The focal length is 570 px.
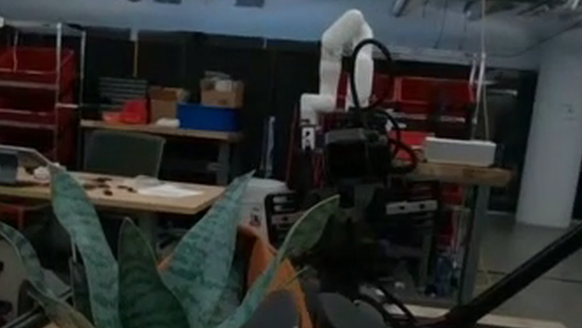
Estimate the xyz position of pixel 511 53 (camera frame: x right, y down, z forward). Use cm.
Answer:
(187.7, -93.1, 511.2)

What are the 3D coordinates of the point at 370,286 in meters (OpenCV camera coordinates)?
(0.108, 0.169, 0.772)

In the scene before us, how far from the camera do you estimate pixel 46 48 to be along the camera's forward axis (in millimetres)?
3883

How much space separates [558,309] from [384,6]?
9.435 ft

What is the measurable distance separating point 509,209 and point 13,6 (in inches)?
188.76

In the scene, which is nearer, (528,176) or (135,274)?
(135,274)

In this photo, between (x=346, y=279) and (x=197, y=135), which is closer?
(x=346, y=279)

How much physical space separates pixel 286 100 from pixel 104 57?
1.49 meters

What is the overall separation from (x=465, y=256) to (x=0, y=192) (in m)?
1.86

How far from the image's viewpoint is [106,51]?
4395 millimetres

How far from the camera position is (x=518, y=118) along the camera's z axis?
201.29 inches

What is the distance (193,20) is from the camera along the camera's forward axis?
503.3cm

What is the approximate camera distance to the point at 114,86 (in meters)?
4.00

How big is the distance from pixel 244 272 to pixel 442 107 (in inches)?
140.14

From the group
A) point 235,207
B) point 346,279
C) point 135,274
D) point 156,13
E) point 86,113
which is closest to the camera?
point 135,274

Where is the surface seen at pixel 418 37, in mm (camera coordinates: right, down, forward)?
(1076, -1065, 5075)

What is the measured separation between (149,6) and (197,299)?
5076mm

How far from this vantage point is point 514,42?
16.757 feet

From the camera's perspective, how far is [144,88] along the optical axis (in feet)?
13.11

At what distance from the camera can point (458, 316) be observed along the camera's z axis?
28.83 inches

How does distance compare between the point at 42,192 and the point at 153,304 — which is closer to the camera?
the point at 153,304

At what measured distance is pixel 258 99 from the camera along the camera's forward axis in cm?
407.4

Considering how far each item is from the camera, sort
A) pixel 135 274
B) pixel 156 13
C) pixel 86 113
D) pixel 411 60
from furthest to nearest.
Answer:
pixel 156 13 > pixel 411 60 > pixel 86 113 > pixel 135 274
